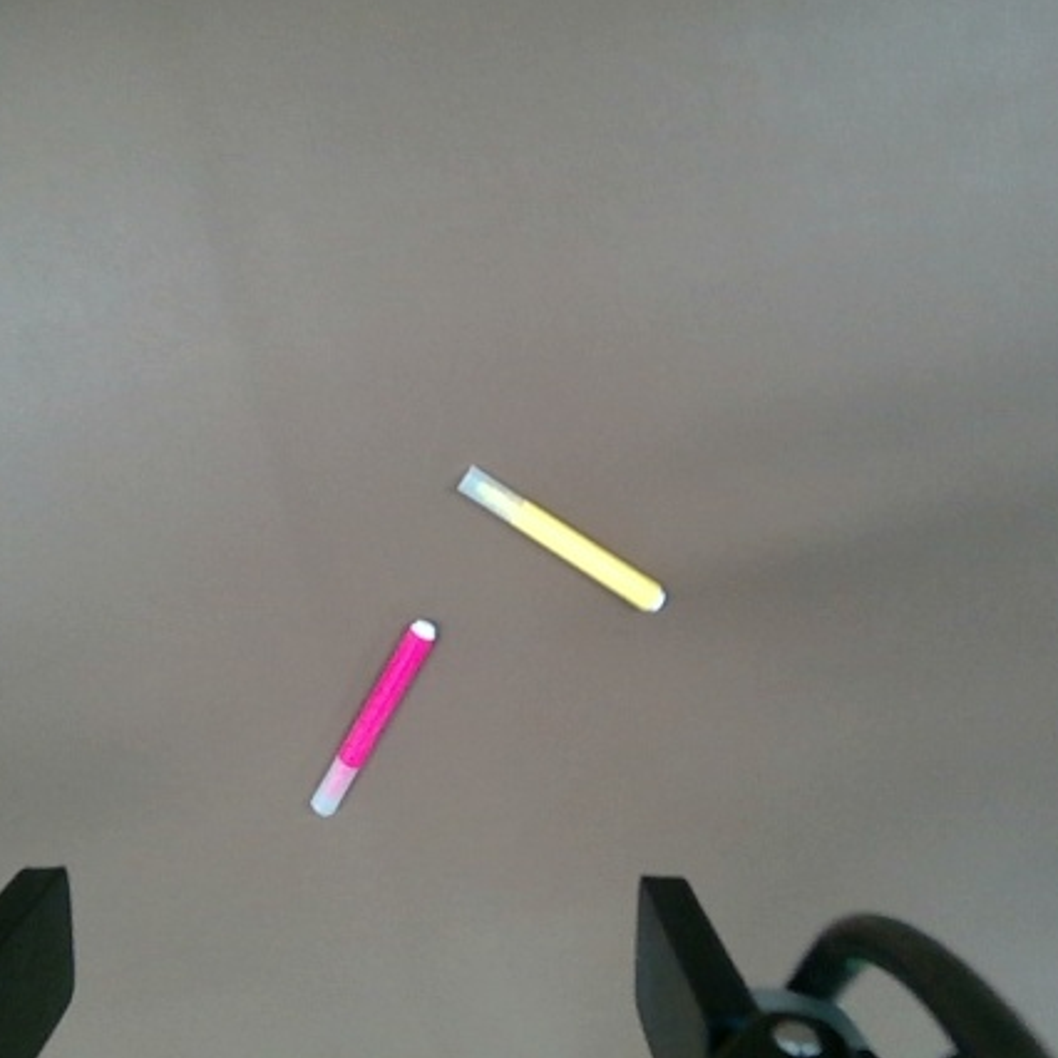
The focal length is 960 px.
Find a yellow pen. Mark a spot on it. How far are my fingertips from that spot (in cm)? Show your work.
Where the fingertips would meet: pixel (362, 895), depth: about 16.4 cm
Yellow pen: pixel (599, 565), depth: about 53.5 cm
Ahead = object depth - fingertip depth = 53.5 - 16.4 = 37.1 cm
Right of the fingertips: about 10.7 cm
Down from the fingertips: about -4.9 cm
Total distance = sqrt(ahead^2 + right^2 + down^2) = sqrt(37.1^2 + 10.7^2 + (-4.9)^2) = 38.9 cm
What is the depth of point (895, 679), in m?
0.555
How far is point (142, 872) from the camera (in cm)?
59.7
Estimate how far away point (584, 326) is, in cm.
51.4
